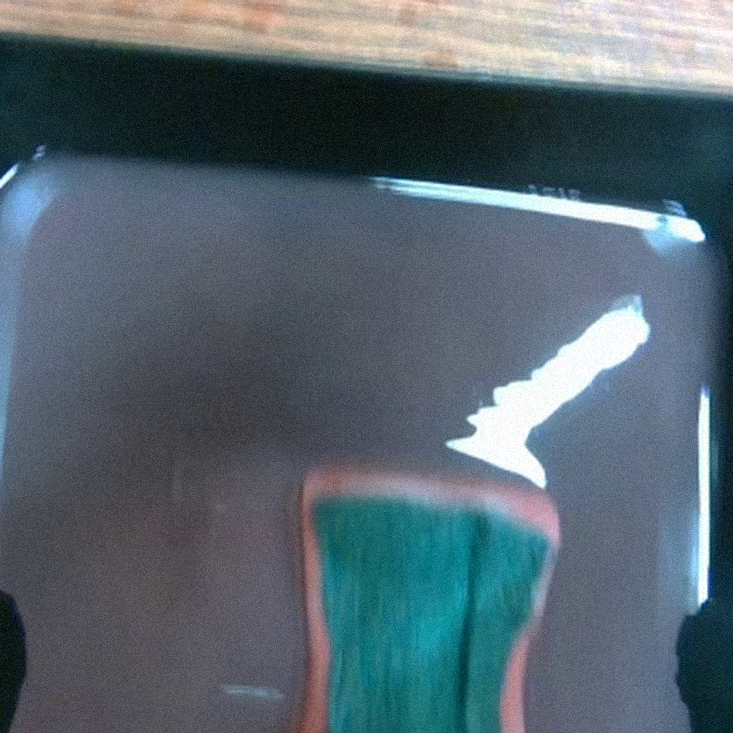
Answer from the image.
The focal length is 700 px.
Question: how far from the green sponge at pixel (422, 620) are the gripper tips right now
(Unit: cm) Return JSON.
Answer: {"answer_cm": 4.1}

